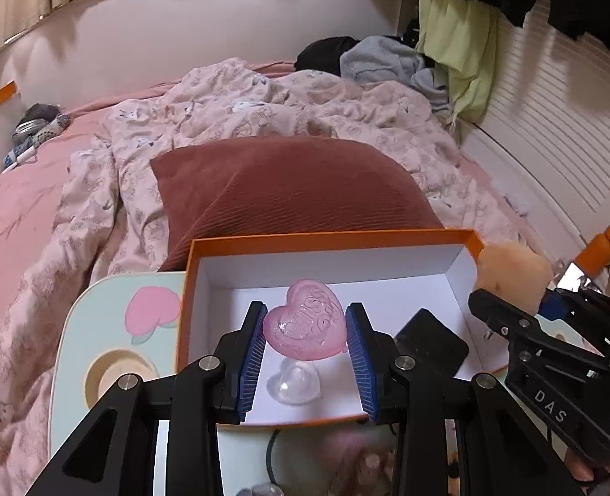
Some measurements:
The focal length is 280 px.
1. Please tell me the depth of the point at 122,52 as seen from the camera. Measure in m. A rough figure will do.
0.80 m
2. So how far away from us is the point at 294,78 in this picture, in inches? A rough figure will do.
31 in
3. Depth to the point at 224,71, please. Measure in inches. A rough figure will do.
26 in
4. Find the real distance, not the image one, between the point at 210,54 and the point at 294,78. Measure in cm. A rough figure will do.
46 cm
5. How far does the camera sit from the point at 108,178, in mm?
431 mm
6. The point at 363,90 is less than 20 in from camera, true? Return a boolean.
false
